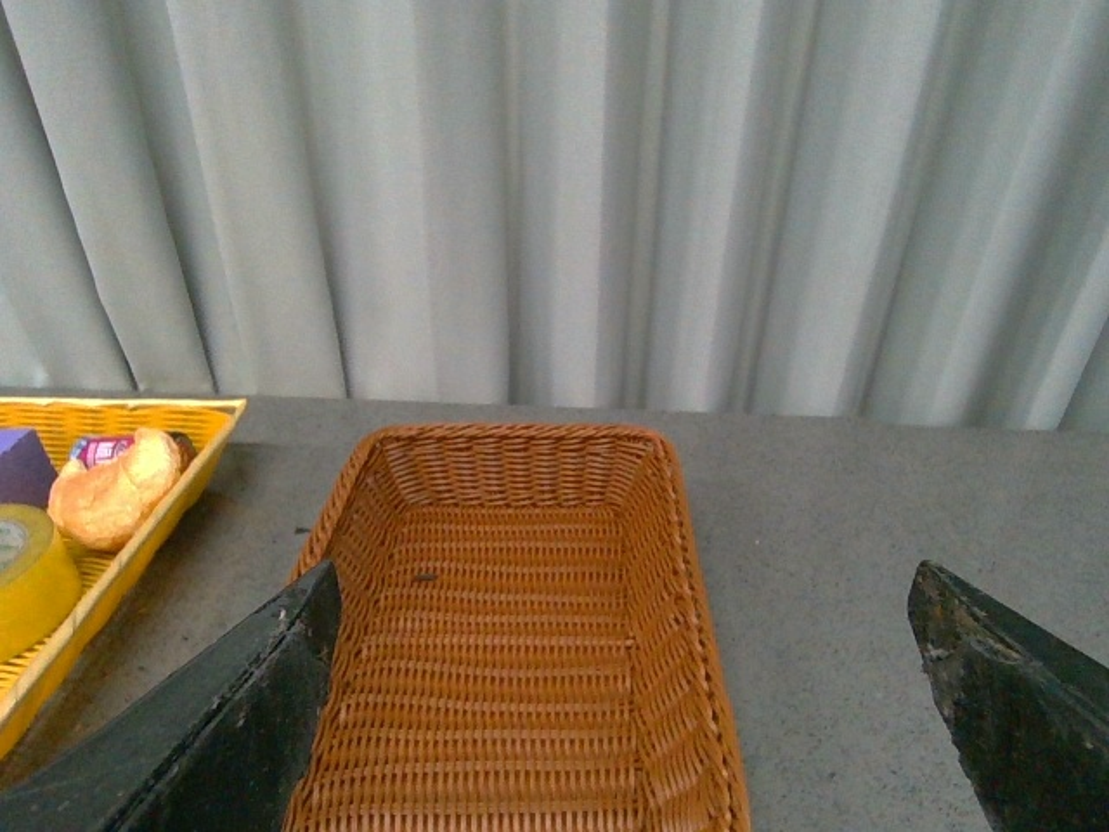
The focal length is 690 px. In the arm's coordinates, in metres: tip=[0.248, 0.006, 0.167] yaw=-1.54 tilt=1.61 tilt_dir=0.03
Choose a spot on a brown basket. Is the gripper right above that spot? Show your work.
Brown basket: pixel (525, 671)
Going straight down, the gripper lands: below the image
Gap right in the image ≈ -0.031 m
Gap up in the image ≈ 0.222 m
Image right, in the arm's axes = (cos(yaw), sin(yaw)) = (cos(-1.54), sin(-1.54)) = (0.031, -1.000)
Image up, in the arm's axes = (-sin(yaw), cos(yaw)) = (1.000, 0.031)
Move = gap right × image right + gap up × image up = -0.031 × (0.031, -1.000) + 0.222 × (1.000, 0.031) = (0.221, 0.038) m
New position = tip + move = (0.248, 0.006) + (0.221, 0.038) = (0.469, 0.044) m
Distance to move = √(0.221² + 0.038²) = 0.224 m
Lined up (within 0.02 m)? 0.224 ≥ 0.02, so no
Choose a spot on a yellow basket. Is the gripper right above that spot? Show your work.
Yellow basket: pixel (37, 671)
Going straight down, the gripper lands: below the image
Gap right in the image ≈ -0.286 m
Gap up in the image ≈ 0.180 m
Image right, in the arm's axes = (cos(yaw), sin(yaw)) = (cos(-1.54), sin(-1.54)) = (0.031, -1.000)
Image up, in the arm's axes = (-sin(yaw), cos(yaw)) = (1.000, 0.031)
Move = gap right × image right + gap up × image up = -0.286 × (0.031, -1.000) + 0.180 × (1.000, 0.031) = (0.171, 0.292) m
New position = tip + move = (0.248, 0.006) + (0.171, 0.292) = (0.419, 0.298) m
Distance to move = √(0.171² + 0.292²) = 0.338 m
Lined up (within 0.02 m)? 0.338 ≥ 0.02, so no
